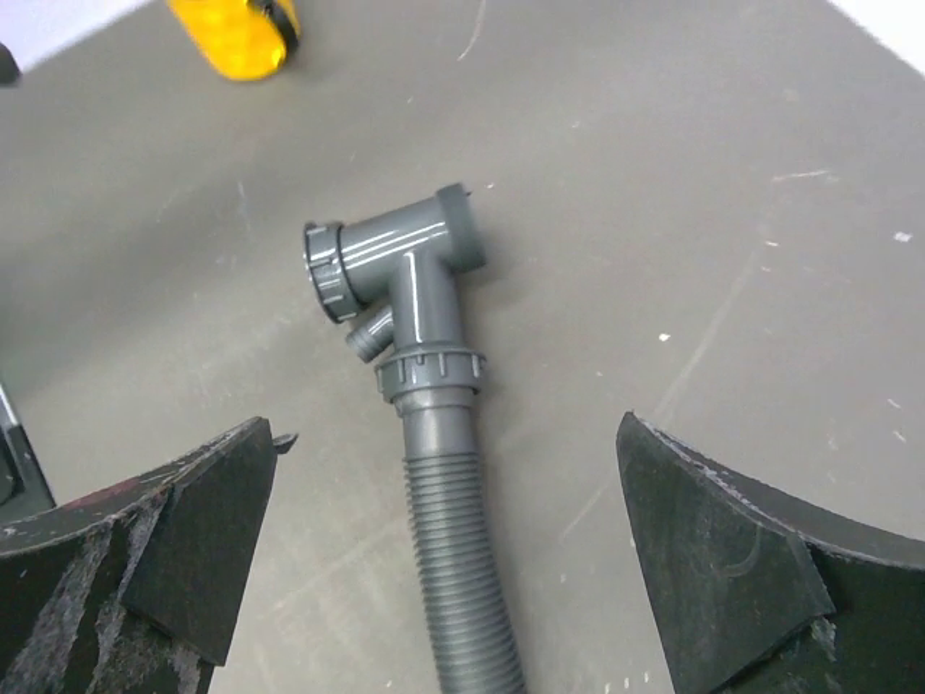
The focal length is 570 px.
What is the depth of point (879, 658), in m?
0.06
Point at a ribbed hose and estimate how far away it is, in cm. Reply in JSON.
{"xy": [470, 629], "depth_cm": 30.0}
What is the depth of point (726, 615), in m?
0.09
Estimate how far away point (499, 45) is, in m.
0.47
